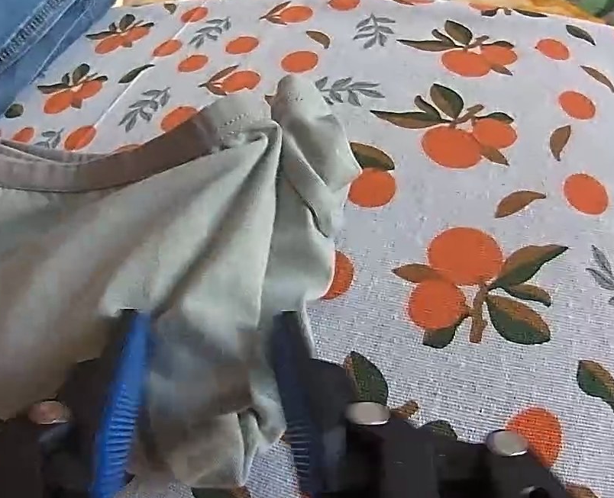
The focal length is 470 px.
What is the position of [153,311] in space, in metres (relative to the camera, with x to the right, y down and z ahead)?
(-0.041, 0.017, 0.123)

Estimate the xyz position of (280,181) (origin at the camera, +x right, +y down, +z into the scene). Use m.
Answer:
(-0.008, -0.021, 0.151)

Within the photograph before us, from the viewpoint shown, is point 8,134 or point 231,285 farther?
point 8,134

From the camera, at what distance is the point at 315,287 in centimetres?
15.0

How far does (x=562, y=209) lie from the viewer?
0.561 feet

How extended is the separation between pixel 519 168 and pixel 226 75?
16.4cm

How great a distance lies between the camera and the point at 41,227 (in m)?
0.17

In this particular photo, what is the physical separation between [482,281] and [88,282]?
0.13 metres

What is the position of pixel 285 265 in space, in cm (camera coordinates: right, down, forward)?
(-0.7, 0.5, 14.6)

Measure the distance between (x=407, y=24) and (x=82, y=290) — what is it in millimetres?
233

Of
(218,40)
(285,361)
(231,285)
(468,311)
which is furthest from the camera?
(218,40)

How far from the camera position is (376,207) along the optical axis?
0.607 ft

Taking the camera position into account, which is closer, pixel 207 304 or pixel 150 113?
pixel 207 304

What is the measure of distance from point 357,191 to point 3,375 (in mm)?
147

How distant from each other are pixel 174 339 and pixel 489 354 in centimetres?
9.9

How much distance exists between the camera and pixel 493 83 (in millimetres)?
217

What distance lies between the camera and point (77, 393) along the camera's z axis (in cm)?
8.3

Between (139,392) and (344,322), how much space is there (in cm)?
7.7

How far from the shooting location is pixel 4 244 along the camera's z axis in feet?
0.56

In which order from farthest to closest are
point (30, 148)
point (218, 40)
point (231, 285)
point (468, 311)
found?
1. point (218, 40)
2. point (30, 148)
3. point (468, 311)
4. point (231, 285)

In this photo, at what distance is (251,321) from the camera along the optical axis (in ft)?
0.42

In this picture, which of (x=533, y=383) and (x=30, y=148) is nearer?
(x=533, y=383)

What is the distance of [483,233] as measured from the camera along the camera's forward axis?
17.1 cm
